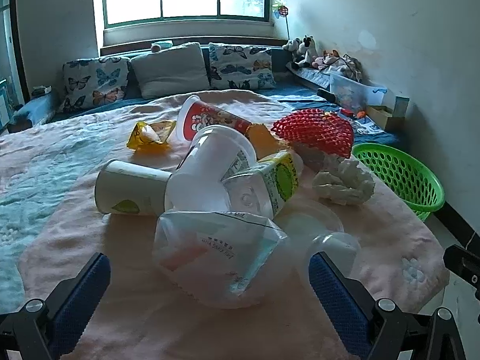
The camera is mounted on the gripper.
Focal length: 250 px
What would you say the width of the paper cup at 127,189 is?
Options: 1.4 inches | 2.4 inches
2.4 inches
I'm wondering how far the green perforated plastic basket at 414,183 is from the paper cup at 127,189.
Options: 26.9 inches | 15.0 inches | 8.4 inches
26.9 inches
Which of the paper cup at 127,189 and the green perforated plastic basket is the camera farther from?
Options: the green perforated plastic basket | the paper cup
the green perforated plastic basket
